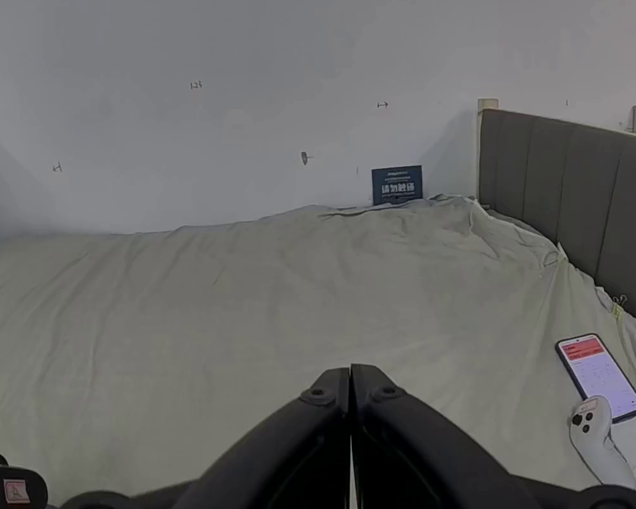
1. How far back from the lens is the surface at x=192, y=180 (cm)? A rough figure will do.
About 120 cm.
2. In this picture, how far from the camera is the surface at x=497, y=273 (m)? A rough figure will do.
About 0.66 m.
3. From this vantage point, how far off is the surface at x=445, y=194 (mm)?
About 1222 mm.
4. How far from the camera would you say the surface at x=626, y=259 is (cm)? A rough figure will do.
About 45 cm.
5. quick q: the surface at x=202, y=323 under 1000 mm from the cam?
Yes.
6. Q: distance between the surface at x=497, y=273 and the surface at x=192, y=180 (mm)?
About 1000 mm.
